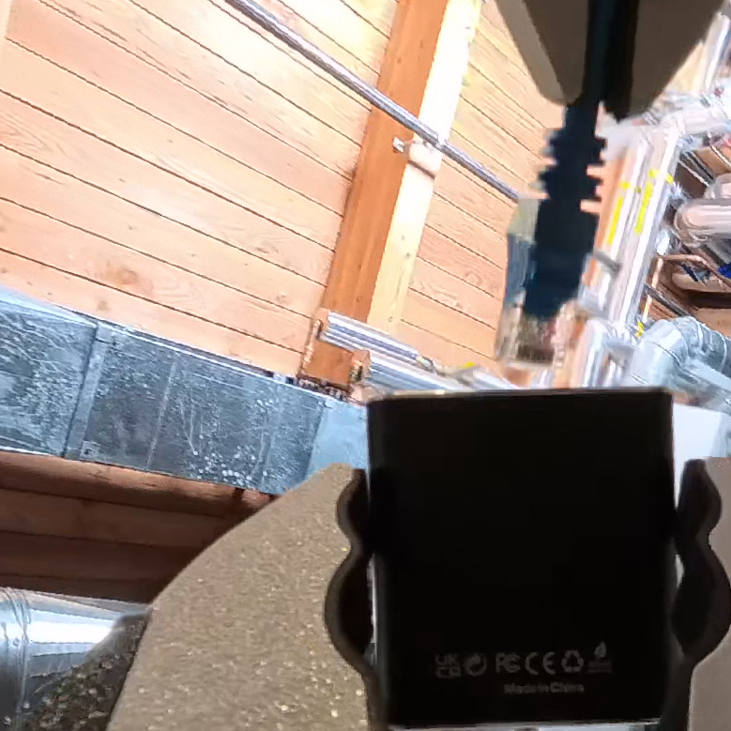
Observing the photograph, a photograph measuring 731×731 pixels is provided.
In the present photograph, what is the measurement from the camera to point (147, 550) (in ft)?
8.75

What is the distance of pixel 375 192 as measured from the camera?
287.2cm

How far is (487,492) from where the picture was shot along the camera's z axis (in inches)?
4.74

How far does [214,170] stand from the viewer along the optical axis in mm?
2714

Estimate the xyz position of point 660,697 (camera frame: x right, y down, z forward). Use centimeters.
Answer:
(4.8, 5.5, 11.1)

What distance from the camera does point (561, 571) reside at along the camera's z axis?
0.382 ft

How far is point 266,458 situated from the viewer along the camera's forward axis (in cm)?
217.1

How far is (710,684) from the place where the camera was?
0.07 m

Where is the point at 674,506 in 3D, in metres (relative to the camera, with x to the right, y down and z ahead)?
(0.050, 0.023, 0.113)

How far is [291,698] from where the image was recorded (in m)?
0.08

